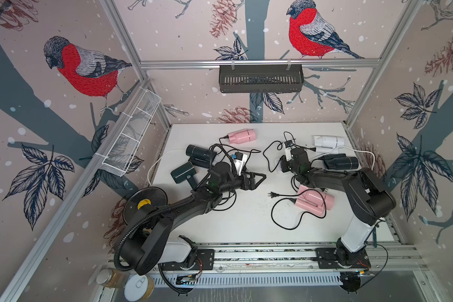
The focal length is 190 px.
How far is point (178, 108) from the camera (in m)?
1.19
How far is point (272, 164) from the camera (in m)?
1.04
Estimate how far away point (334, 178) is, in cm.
58.9
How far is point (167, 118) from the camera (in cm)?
122.8
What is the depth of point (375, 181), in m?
0.52
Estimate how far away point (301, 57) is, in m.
0.95
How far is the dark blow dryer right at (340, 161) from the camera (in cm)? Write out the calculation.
Physical size ≈ 17.0 cm
Opposite edges: (323, 161), (357, 161)
Size in the image = 357 - 323 = 34 px
Depth = focal length · physical size / size in the image = 190 · 17.0 / 34 = 95.0 cm
